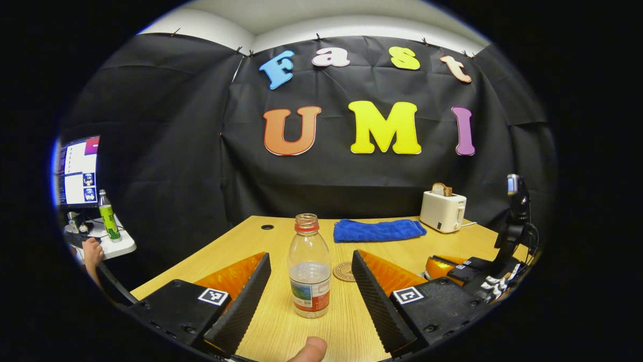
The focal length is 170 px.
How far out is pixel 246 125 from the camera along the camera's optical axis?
0.766 meters

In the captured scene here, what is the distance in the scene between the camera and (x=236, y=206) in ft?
2.630

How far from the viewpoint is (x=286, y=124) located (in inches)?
29.89

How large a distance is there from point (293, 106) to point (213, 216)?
0.754 metres

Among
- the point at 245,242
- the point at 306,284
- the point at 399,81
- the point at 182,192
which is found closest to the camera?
the point at 306,284

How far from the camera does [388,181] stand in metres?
0.696

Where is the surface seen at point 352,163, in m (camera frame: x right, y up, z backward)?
(0.136, 0.088, -0.717)

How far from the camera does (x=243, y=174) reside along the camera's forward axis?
79.9cm

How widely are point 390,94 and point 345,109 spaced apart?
0.252 metres

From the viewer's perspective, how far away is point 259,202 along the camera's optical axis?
0.804m

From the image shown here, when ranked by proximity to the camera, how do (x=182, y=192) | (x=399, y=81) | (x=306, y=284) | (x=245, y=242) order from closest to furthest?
(x=306, y=284), (x=245, y=242), (x=182, y=192), (x=399, y=81)

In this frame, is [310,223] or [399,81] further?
[399,81]

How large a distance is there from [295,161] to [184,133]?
57.3 cm

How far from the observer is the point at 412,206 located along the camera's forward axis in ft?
2.330

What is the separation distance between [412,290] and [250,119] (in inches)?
36.54

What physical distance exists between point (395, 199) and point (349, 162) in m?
0.286

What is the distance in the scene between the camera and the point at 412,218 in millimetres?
699

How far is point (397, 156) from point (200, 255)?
85.0cm

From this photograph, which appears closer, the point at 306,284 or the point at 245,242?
the point at 306,284

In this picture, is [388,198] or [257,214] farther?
[257,214]

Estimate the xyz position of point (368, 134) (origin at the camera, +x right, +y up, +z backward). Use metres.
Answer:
(0.209, 0.237, -0.704)

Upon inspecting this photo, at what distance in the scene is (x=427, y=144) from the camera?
66.0 centimetres

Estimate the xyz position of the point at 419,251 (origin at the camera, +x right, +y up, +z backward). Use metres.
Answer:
(0.305, -0.242, -0.411)
